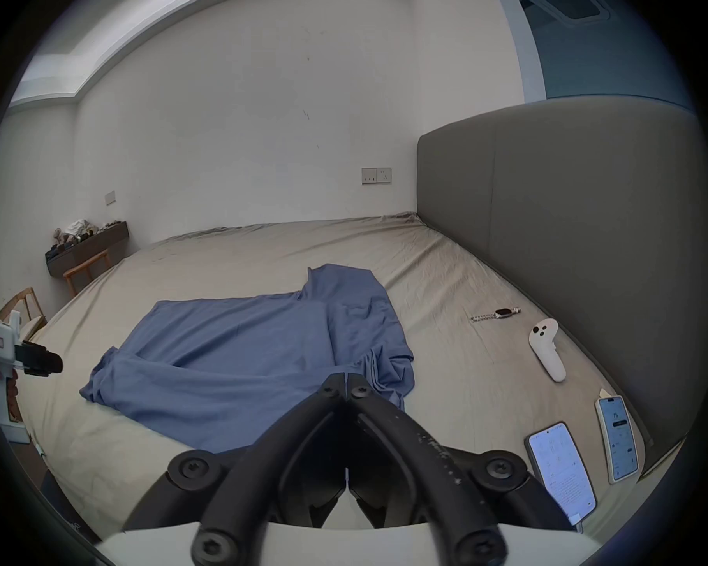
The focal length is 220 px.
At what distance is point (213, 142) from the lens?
3.291ft

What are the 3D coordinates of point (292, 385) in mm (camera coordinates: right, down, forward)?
(-92, 154, 300)

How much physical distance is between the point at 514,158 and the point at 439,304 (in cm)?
43.6

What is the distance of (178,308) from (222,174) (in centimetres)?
103.2

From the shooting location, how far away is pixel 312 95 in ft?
3.124

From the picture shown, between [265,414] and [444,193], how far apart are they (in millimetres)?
986

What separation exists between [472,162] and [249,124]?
120.8 cm

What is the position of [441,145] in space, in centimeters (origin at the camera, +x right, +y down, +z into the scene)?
(39.2, -61.3, 81.5)

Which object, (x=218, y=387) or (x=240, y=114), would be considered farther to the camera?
(x=240, y=114)

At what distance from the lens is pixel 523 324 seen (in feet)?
1.267

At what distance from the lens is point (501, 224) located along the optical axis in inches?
20.72

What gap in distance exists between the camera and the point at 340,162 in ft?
3.807

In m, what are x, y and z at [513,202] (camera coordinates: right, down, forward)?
(0.422, -0.210, 0.460)

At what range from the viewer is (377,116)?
40.79 inches

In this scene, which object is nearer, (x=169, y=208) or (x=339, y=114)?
(x=339, y=114)

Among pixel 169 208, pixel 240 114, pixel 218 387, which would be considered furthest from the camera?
pixel 169 208

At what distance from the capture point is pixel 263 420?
0.245 meters

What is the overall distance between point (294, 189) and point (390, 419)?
4.411 feet

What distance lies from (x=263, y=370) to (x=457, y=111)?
122.5cm

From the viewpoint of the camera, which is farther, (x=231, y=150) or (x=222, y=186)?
(x=222, y=186)

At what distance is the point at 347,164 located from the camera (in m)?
1.167

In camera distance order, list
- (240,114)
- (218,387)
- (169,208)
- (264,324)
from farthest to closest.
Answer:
(169,208), (240,114), (264,324), (218,387)

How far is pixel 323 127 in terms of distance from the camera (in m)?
1.054
